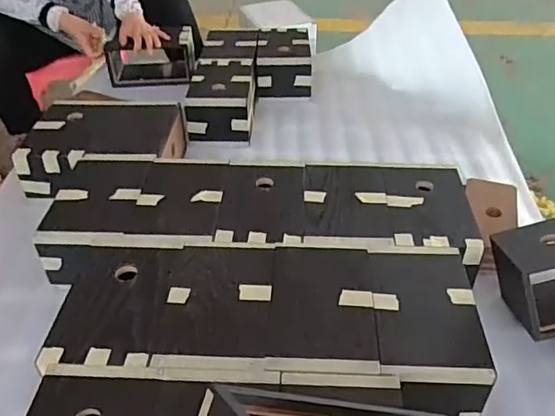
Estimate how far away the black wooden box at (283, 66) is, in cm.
143.1
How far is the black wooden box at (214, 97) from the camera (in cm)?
125.6
